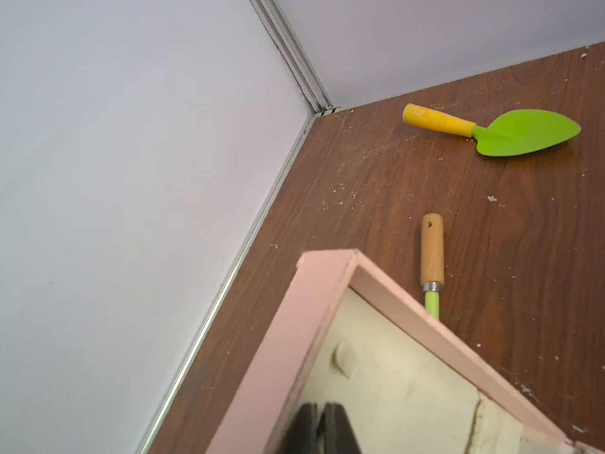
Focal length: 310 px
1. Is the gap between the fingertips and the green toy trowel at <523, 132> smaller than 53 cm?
yes
